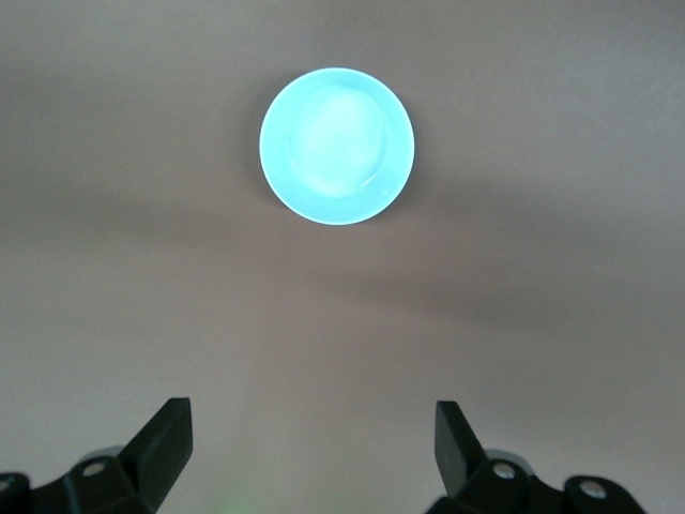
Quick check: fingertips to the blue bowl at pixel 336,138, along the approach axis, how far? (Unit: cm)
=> 20.9
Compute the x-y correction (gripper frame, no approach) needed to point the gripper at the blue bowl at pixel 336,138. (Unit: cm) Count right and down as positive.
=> (0.5, -14.0)
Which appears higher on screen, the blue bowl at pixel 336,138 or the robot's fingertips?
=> the blue bowl at pixel 336,138
